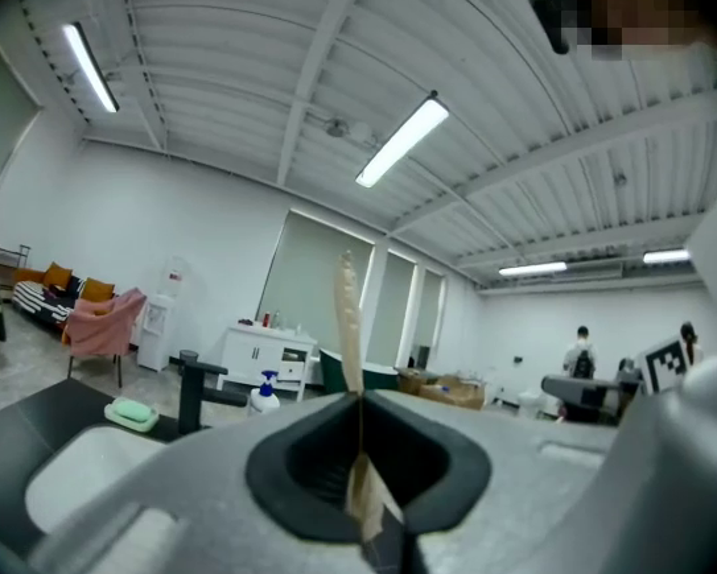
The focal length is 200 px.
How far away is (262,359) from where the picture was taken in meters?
1.942

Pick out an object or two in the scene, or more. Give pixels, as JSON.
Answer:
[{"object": "tube", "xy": [347, 314]}]

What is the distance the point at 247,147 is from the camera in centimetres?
200.1

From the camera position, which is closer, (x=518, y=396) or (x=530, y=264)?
(x=518, y=396)

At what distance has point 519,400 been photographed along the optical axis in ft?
8.457

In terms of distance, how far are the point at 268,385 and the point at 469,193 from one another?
2401 mm

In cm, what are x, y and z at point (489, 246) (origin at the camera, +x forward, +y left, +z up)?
(311.4, -227.4, 72.4)

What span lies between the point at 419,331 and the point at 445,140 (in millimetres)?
3180

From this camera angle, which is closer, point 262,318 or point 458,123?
point 458,123

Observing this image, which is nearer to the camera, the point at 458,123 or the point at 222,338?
the point at 458,123

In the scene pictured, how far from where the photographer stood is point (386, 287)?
136.12 inches

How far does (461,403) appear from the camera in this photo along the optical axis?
6.738 feet

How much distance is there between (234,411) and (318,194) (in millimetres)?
2825

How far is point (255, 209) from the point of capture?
250.6cm

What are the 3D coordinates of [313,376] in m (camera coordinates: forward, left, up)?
(2.628, 0.633, -1.275)

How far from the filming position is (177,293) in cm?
181.3

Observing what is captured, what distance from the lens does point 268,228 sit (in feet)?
8.482

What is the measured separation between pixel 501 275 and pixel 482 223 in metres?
2.131
